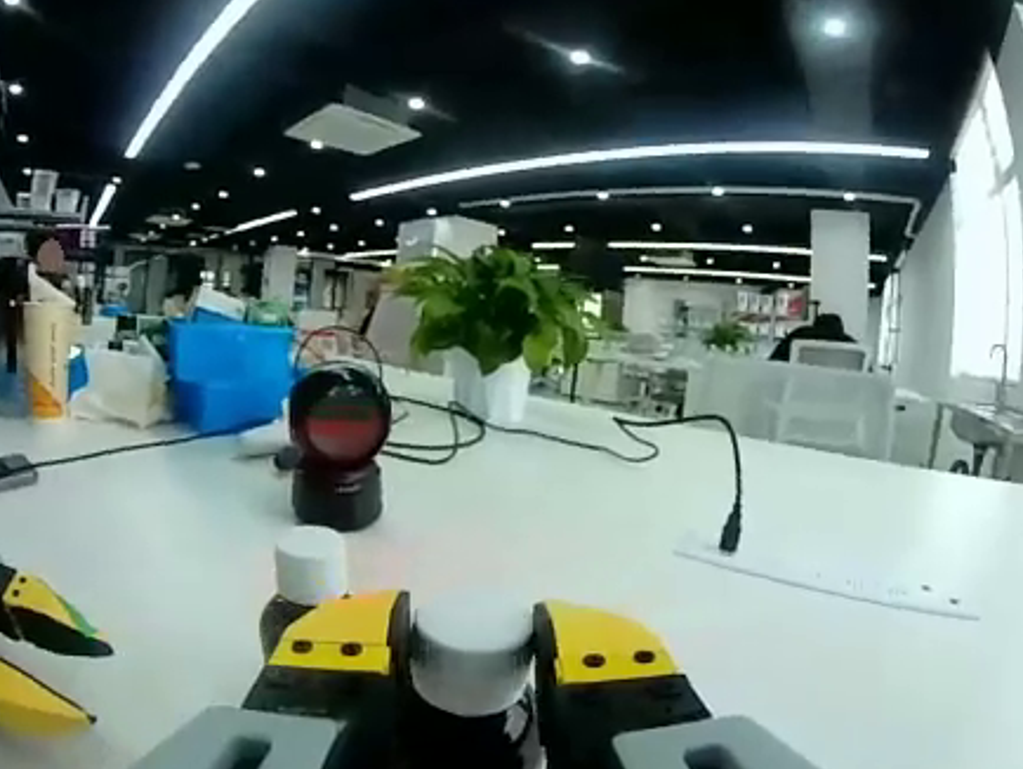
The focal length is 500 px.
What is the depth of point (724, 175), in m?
4.232
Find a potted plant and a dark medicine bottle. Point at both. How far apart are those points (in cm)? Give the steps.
Potted plant: at (500, 319), depth ≈ 81.3 cm
Dark medicine bottle: at (470, 758), depth ≈ 9.1 cm
Gap across the image ≈ 16.1 cm
Depth gap = 81.3 − 9.1 = 72.2 cm
Total distance = √(gap across the image² + depth gap²) = √(16.1² + 72.2²) = 74.0 cm
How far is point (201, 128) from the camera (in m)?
3.999
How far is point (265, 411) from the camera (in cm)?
63.0
